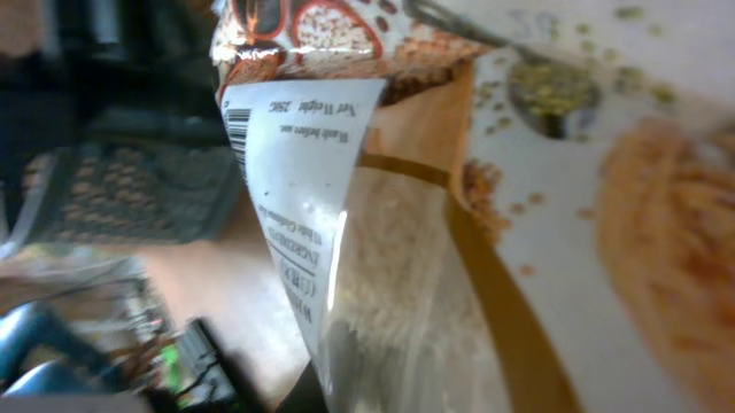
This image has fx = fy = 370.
Operator: Find the depth of the spot at (196,115). I need it in cm.
Robot: It's roughly 29.7 cm from the lens.
Operator: Find the depth of the spot at (138,234). I need it in cm.
Robot: It's roughly 58.1 cm from the lens.
Operator: Find the depth of the spot at (185,176). I need it in cm.
Robot: It's roughly 57.5 cm from the lens.
